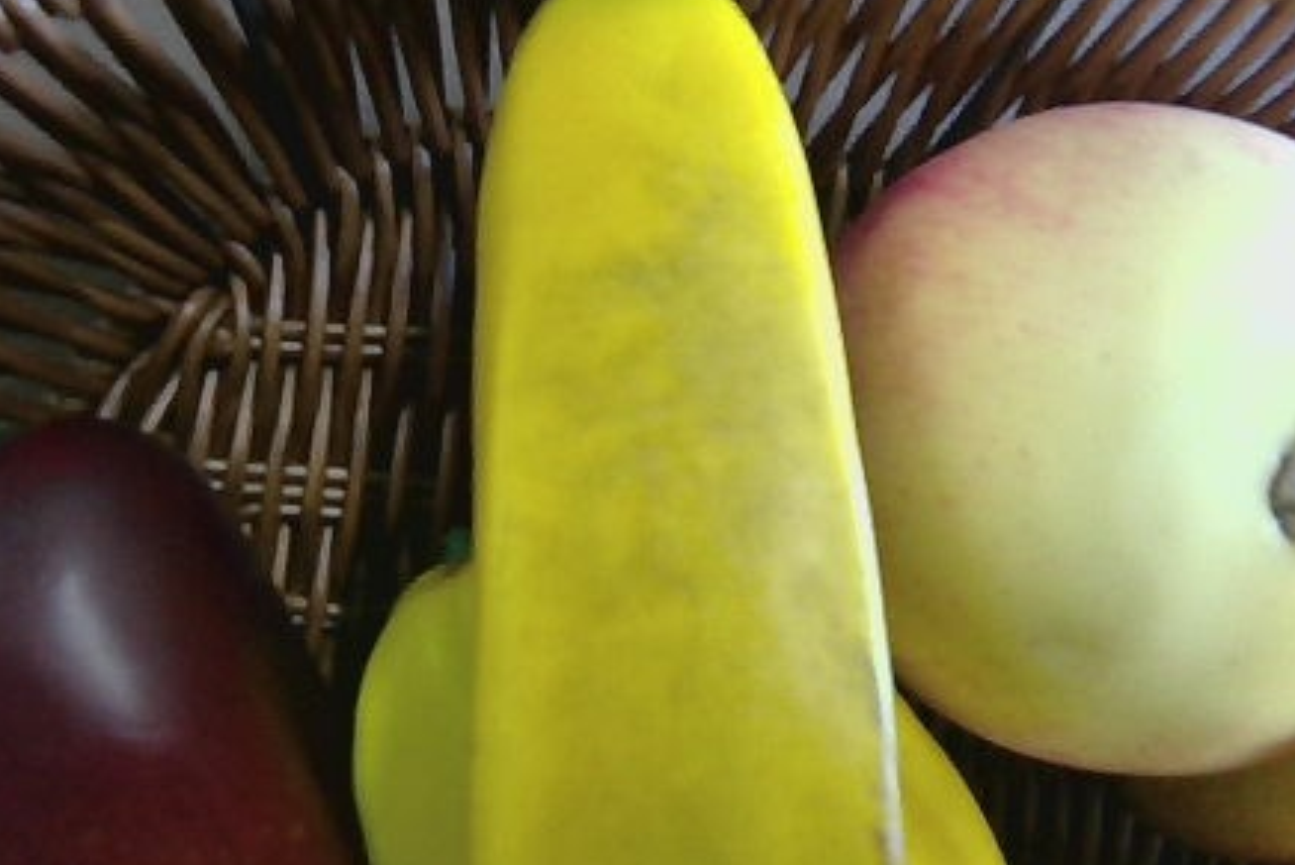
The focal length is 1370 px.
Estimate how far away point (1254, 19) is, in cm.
17.8
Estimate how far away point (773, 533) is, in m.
0.11
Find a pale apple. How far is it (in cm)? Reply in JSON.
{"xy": [1171, 378], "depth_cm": 13.9}
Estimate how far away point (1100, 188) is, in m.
0.15
